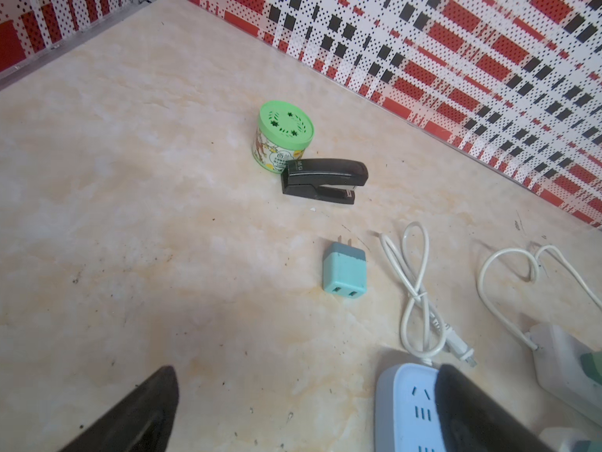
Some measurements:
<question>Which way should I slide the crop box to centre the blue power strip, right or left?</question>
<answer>right</answer>
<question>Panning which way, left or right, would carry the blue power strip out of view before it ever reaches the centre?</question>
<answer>left</answer>
